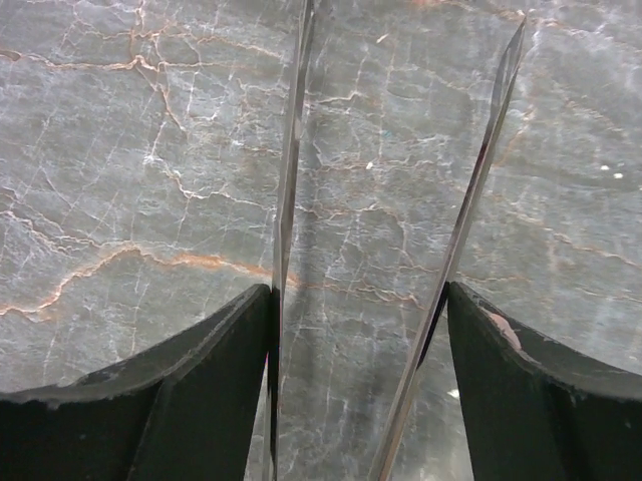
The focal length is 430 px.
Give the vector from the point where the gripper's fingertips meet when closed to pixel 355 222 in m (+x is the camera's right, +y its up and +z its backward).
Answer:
(0.003, 0.027, -0.045)

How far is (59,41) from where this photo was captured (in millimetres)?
222

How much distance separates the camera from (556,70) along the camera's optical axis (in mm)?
214

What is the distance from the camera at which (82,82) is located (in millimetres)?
215

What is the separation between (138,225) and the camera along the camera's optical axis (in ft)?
0.641

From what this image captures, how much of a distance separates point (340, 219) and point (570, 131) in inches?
4.87

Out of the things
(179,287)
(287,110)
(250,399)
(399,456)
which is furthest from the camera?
(287,110)

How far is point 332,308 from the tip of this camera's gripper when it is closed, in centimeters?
3.7

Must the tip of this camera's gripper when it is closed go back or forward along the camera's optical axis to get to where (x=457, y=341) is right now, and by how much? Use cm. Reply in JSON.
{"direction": "back", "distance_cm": 2.1}

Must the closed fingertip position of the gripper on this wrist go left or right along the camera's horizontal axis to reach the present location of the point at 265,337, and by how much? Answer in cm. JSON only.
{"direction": "left", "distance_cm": 3.1}

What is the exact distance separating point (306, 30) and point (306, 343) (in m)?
0.155

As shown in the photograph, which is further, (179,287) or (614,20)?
(614,20)

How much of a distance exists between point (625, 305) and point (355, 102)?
0.155 m

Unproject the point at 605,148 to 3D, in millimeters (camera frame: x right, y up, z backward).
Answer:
(141, 46, -201)

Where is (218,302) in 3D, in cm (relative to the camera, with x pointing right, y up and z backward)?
(-4.2, -2.6, -18.5)

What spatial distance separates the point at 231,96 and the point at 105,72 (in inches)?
2.41

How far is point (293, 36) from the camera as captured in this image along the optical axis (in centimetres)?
22.1

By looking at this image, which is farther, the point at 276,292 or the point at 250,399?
the point at 276,292

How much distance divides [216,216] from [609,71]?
0.213 metres

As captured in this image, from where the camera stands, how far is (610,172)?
197 mm

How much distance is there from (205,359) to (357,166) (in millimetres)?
131

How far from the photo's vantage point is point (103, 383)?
0.249 ft

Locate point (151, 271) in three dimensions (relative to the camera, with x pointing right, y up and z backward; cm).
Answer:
(-7.1, -1.3, -19.0)

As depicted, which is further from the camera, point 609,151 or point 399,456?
point 609,151

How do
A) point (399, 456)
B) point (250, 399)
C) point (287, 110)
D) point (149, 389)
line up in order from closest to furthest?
point (149, 389) → point (250, 399) → point (399, 456) → point (287, 110)

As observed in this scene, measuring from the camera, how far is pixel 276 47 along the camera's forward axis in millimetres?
219

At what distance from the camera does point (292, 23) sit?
0.732 feet
